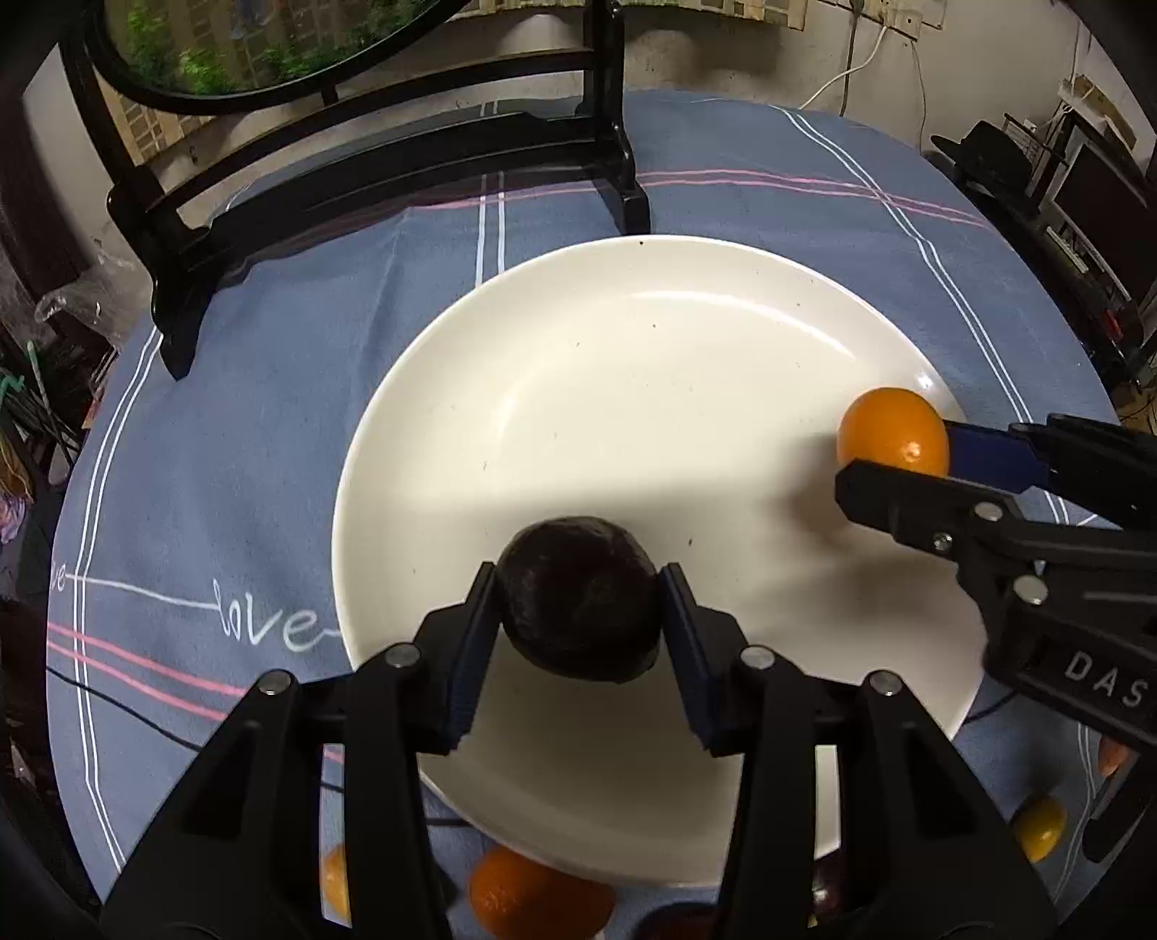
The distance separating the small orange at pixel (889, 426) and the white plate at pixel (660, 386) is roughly 0.098 meters.
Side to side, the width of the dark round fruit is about 0.038 meters.
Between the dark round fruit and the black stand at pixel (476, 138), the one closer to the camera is the dark round fruit.
